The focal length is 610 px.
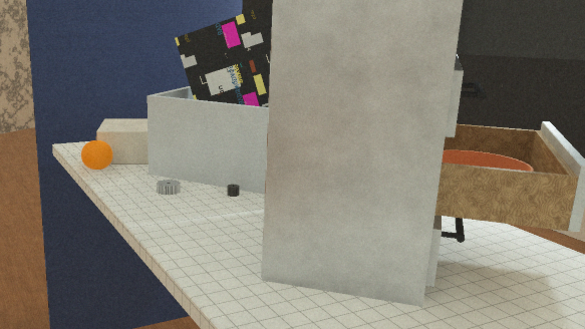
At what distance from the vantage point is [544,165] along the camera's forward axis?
35.06 inches

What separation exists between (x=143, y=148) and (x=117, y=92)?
1.490 feet

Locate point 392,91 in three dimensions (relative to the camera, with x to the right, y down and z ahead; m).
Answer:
(0.116, -0.085, 0.725)

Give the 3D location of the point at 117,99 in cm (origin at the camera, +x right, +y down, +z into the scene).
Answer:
(-50.9, -19.0, 173.5)

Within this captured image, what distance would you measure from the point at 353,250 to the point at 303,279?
0.08m

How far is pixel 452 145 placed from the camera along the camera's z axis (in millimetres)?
1022

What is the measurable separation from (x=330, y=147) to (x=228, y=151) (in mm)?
476

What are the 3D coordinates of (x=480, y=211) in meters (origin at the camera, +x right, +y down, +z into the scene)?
(0.228, 0.057, 0.764)

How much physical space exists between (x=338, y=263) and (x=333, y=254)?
0.54 inches

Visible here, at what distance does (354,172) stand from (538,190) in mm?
213

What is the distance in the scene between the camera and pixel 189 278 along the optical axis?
0.81m

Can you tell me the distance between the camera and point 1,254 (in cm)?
242.9

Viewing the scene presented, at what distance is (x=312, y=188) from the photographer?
775mm

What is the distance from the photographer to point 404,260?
0.77 metres

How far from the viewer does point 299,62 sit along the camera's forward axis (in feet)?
2.43

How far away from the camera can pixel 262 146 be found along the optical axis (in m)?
1.17

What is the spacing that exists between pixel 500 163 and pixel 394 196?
0.809ft

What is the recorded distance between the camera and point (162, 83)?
179.6cm
